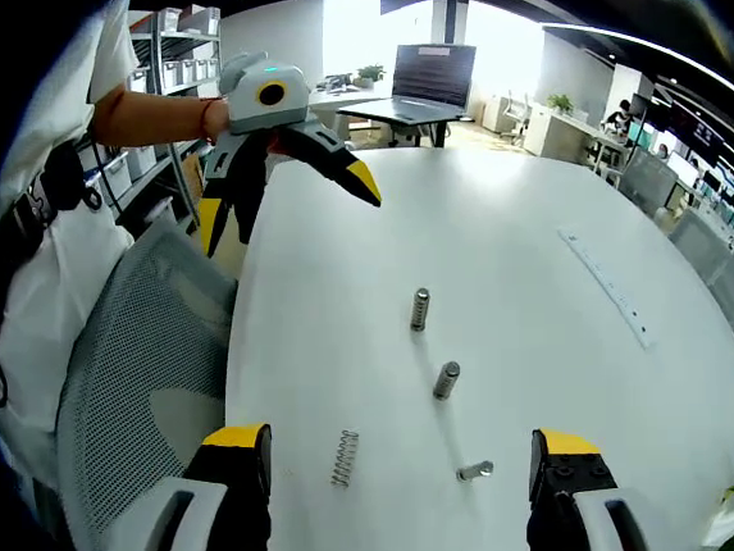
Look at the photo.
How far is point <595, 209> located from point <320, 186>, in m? Estimated: 0.697 metres.
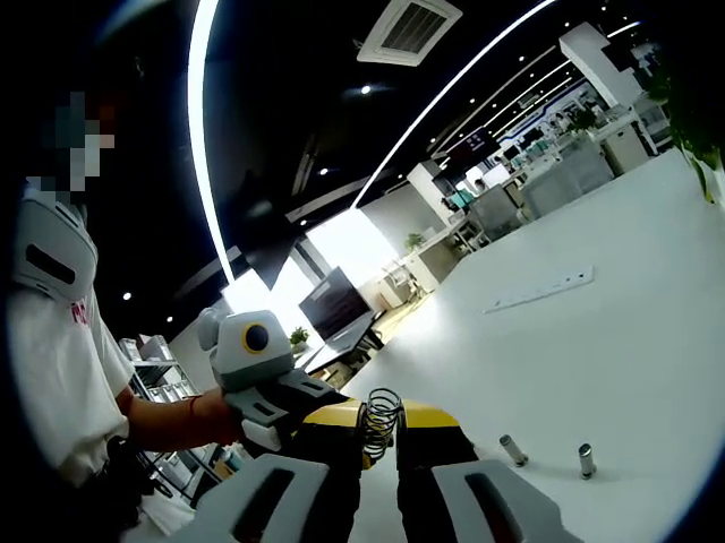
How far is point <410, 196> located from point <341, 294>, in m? Estimated: 5.499 metres.
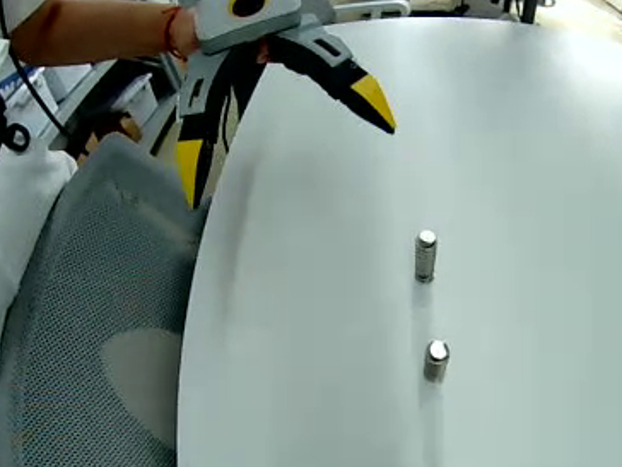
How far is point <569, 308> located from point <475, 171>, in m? Estimated: 0.170 metres.
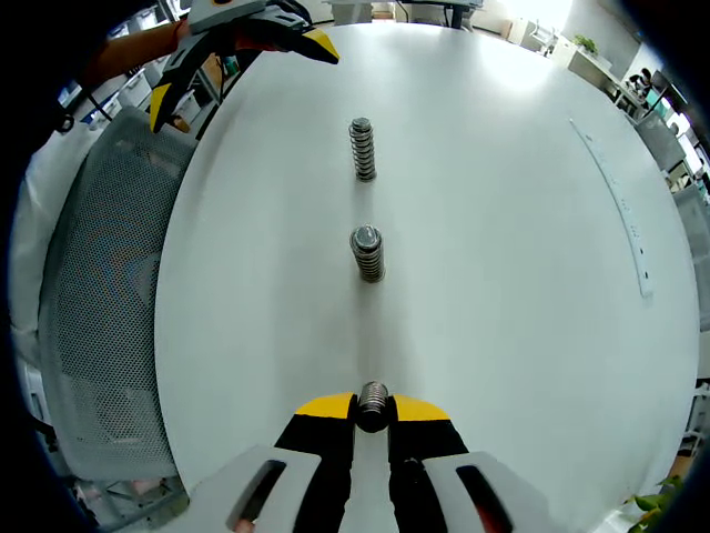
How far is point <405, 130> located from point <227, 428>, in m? Estimated: 0.306 metres.
